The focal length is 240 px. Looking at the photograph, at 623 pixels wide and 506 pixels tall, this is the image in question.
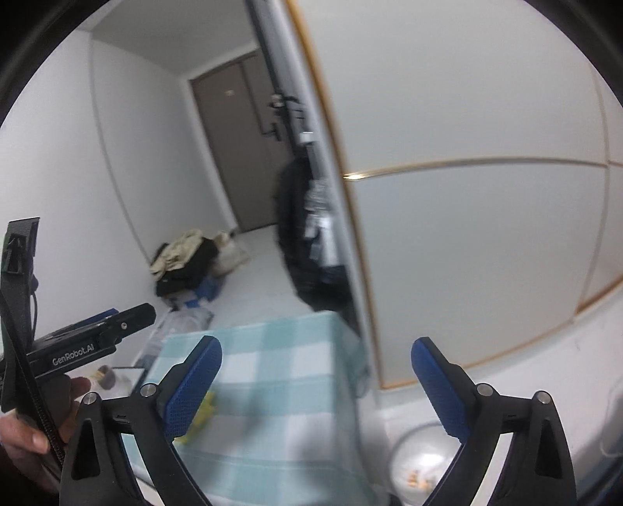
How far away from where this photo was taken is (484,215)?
32.7 centimetres

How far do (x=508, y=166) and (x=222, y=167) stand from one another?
8.728ft

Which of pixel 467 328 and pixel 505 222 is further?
pixel 467 328

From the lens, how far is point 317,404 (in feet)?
1.01

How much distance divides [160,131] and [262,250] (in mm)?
1463

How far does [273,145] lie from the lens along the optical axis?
2.22 metres

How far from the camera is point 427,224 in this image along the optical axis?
346 millimetres

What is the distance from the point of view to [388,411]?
63.6 cm

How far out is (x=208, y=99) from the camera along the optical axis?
6.288ft

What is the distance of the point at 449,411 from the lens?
0.07 meters

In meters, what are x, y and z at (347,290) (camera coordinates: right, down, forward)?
(0.078, 0.054, 0.608)

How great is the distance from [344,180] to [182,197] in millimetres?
1986

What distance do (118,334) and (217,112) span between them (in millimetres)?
2733

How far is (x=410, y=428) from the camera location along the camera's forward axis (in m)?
0.56

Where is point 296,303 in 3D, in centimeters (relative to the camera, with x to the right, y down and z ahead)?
(-11.2, 18.0, 125.9)

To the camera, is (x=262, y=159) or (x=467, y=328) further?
(x=262, y=159)

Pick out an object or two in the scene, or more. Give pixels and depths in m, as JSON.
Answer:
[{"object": "white bag", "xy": [421, 463], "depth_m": 0.420}, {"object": "wrappers", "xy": [205, 413], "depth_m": 0.320}]

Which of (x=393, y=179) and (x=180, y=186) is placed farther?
(x=180, y=186)
